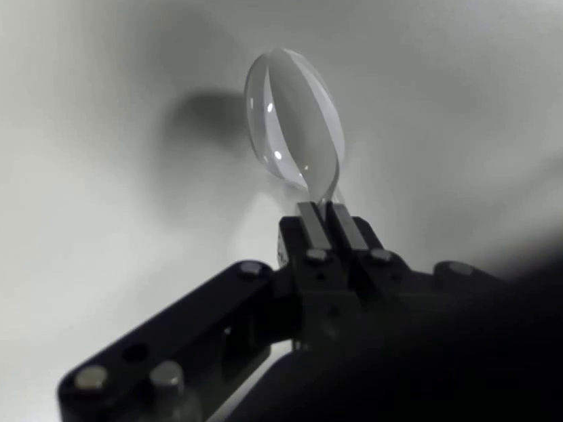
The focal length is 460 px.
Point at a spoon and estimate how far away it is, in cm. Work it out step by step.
Location: (292, 116)
Endpoints: (279, 49), (307, 189)
Size in pixels = √((307 - 279)² + (189 - 49)²) = 143 px
Physical size ≈ 5.4 cm
Distance from the camera = focal length · physical size / size in pixels = 460 · 5.4 / 143 = 17.4 cm
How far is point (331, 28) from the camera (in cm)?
19.6
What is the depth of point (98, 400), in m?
0.078
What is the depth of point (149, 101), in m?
0.184
